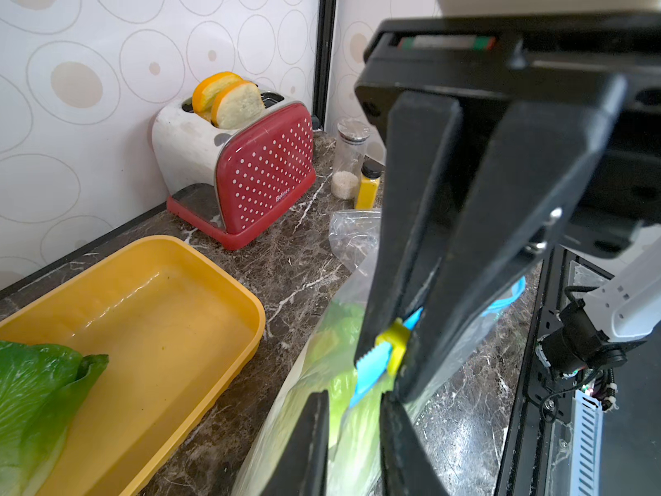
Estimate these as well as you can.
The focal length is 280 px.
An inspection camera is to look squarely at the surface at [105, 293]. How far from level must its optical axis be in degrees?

~11°

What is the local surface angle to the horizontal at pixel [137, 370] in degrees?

~1°

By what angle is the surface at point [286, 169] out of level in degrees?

~89°

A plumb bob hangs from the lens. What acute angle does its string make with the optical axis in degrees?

~40°

